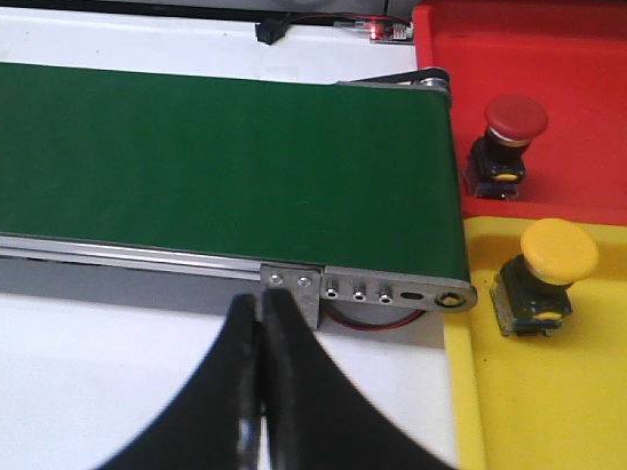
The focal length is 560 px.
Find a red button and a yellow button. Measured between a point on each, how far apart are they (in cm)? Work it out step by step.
Red button: pixel (516, 116), depth ≈ 35.0 cm
Yellow button: pixel (560, 252), depth ≈ 28.6 cm
Difference in the image plane ≈ 7.7 cm
Depth difference = 35.0 − 28.6 = 6.4 cm
Total distance = √(difference in the image plane² + depth difference²) = √(7.7² + 6.4²) = 10.0 cm
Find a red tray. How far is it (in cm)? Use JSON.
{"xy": [552, 49], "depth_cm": 50.5}
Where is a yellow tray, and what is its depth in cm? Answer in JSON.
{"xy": [539, 400], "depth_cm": 31.1}
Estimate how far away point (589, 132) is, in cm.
44.3
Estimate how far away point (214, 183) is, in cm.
33.4
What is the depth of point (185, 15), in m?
0.562
